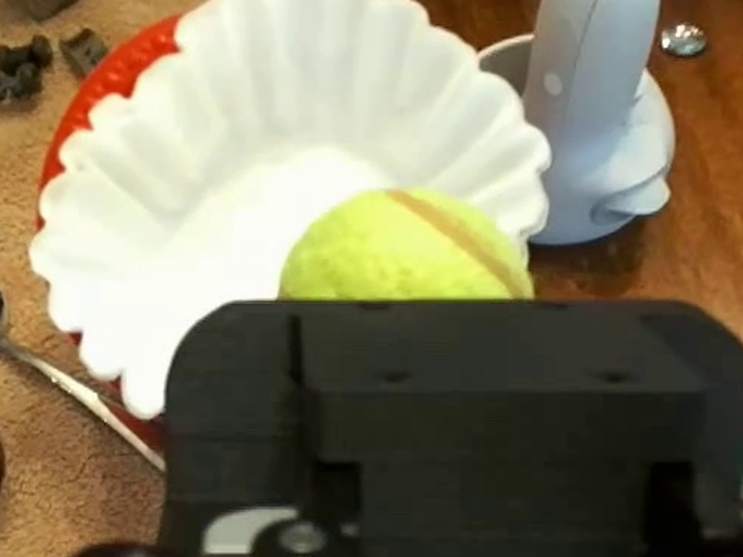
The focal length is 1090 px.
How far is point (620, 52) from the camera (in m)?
0.353
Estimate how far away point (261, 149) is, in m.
0.374
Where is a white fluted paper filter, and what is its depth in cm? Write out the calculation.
Position in the image: (319, 100)
Edges: (35, 270), (489, 74)
Span in pixels = √((489 - 35)² + (270 - 74)²) = 495 px
Actual span ≈ 15.1 cm
Distance = focal length · actual span / span in pixels = 1090 · 15.1 / 495 = 33.3 cm
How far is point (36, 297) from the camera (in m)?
0.449
